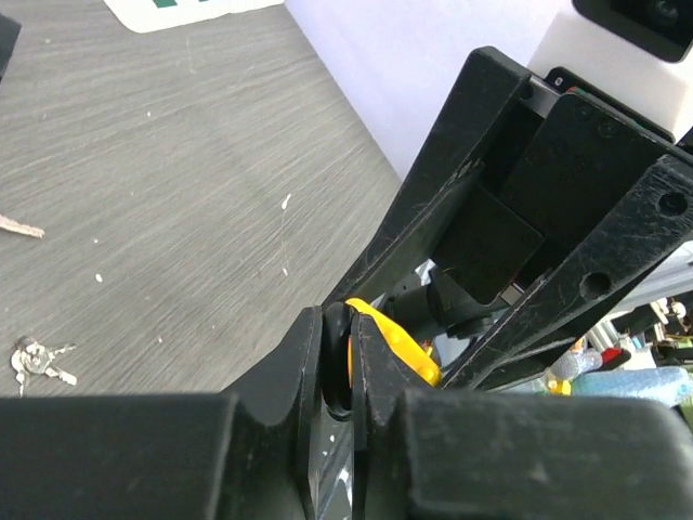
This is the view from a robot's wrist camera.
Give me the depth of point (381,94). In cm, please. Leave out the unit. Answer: 75.8
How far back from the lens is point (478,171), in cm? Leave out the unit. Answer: 18.2
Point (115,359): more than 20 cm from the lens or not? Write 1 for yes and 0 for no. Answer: 1
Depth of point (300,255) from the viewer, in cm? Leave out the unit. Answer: 50.7
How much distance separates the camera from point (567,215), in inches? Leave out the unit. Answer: 6.8
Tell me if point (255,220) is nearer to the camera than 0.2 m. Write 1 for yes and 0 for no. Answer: 0
